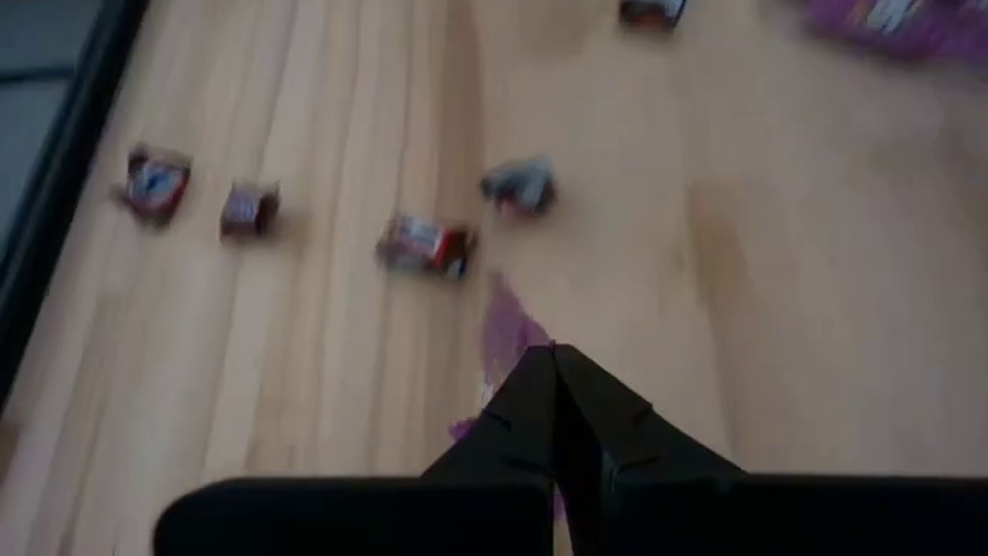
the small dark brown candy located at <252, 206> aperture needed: 3.0 centimetres
